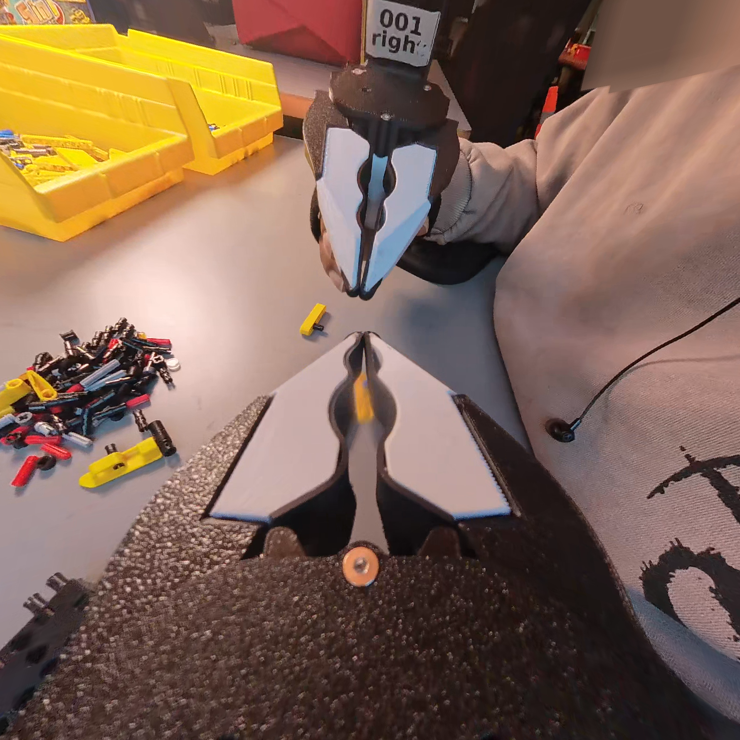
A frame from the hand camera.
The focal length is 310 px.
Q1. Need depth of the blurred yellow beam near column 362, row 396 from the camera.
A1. 234 millimeters.

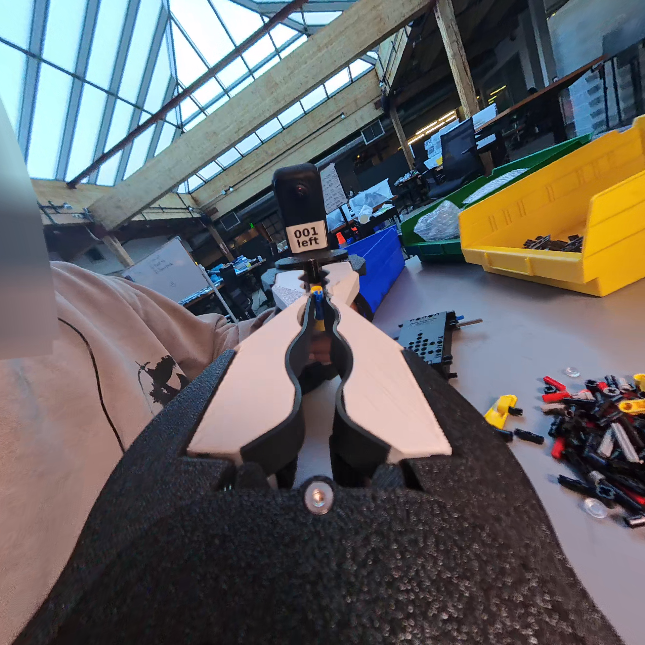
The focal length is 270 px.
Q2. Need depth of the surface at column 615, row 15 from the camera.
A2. 3331 millimeters.

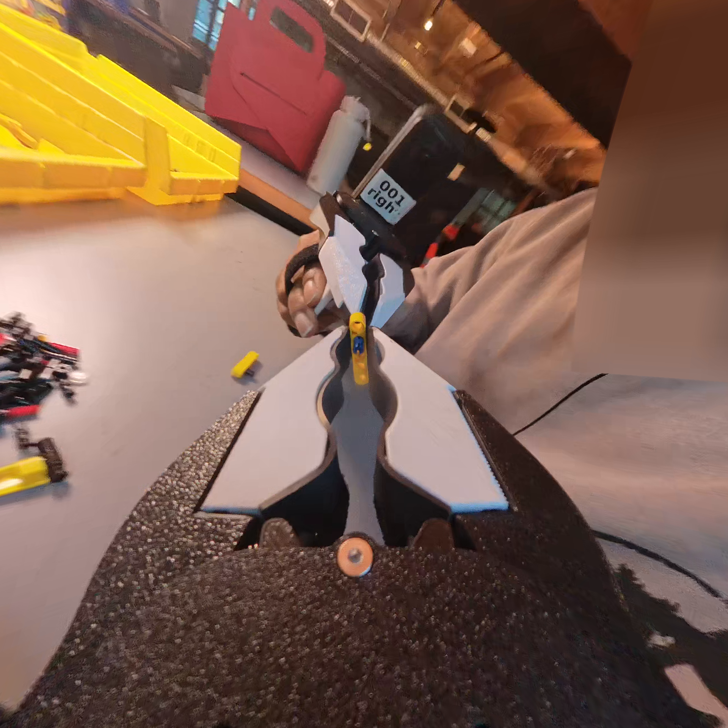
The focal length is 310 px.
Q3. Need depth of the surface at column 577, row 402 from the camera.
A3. 213 millimeters.

